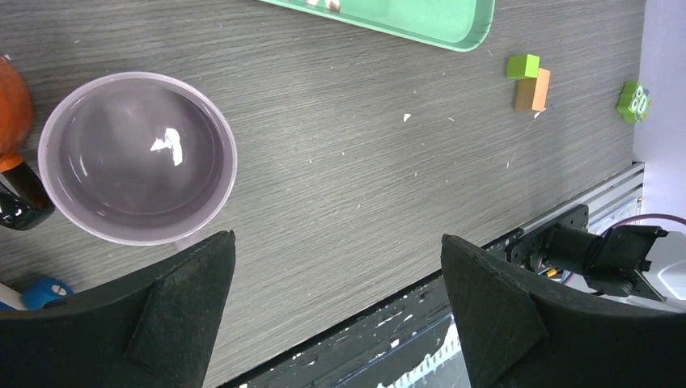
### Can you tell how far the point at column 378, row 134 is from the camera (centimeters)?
about 35.0 cm

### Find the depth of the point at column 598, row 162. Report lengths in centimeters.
about 58.0 cm

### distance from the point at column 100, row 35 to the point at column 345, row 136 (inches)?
about 7.8 in

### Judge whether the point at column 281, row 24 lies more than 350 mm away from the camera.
no

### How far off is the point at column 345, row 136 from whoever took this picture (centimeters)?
about 33.1 cm

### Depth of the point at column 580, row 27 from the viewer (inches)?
about 19.1 in

